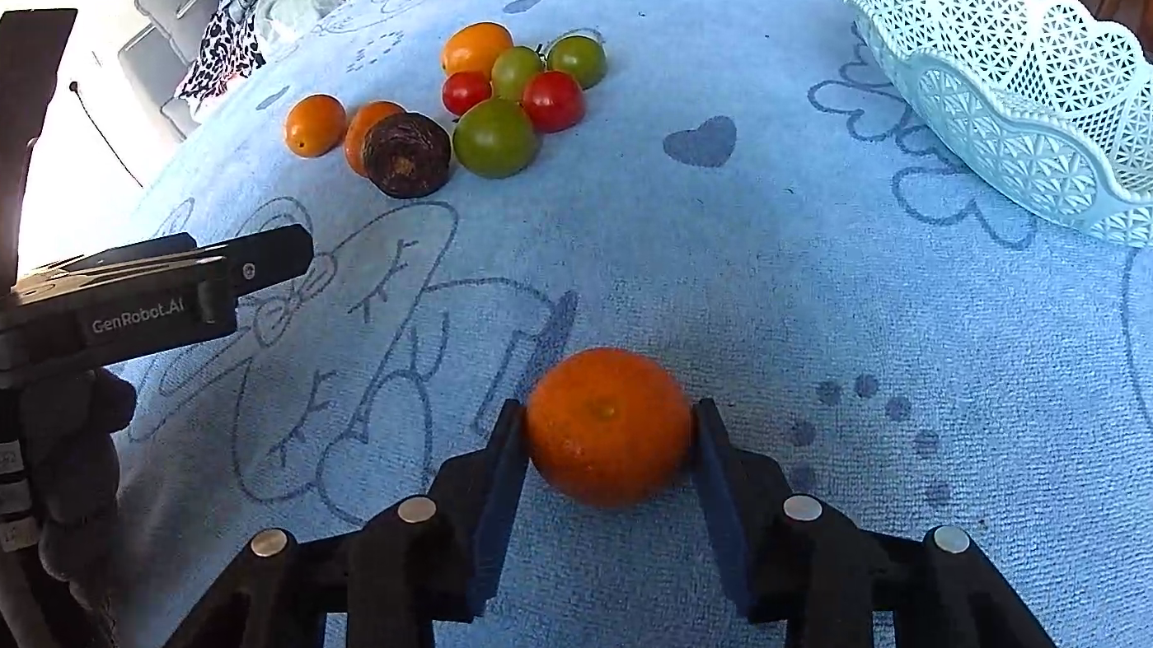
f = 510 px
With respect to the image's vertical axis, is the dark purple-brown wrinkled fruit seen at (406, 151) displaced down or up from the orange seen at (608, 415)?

up

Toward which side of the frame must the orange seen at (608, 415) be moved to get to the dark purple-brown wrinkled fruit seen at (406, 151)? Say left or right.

left

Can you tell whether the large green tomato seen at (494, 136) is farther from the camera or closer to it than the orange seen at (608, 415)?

farther

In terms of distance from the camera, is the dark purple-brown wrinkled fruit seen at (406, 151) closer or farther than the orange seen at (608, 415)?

farther

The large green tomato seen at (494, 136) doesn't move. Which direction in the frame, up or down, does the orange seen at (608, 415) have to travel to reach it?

up

